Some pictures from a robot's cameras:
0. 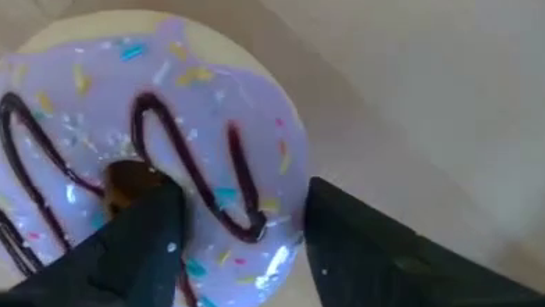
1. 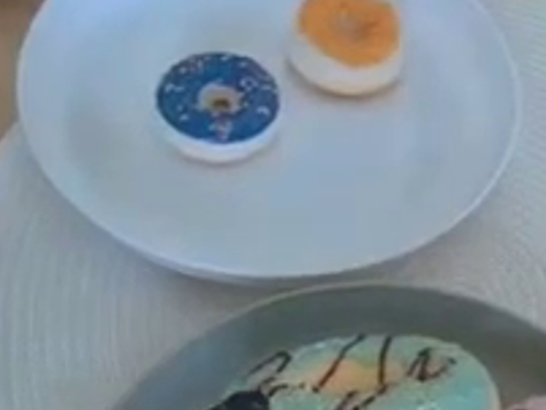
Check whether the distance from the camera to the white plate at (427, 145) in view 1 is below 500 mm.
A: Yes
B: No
A
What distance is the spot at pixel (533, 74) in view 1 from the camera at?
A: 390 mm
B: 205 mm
A
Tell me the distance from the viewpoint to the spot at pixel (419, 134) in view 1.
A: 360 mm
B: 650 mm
A
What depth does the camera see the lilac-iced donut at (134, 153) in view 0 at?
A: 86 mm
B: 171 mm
A
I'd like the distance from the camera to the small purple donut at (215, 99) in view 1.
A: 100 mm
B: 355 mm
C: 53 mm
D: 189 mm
B
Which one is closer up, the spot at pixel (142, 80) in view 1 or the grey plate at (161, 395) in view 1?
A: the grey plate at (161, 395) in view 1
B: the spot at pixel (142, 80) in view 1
A
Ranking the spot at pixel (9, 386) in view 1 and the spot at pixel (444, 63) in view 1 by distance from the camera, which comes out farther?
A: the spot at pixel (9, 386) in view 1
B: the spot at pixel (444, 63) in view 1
B
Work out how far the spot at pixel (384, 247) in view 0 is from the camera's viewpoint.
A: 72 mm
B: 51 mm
A
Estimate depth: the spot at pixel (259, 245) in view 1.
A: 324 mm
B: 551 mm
A
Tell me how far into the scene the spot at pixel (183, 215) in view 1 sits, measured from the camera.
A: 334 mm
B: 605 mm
A
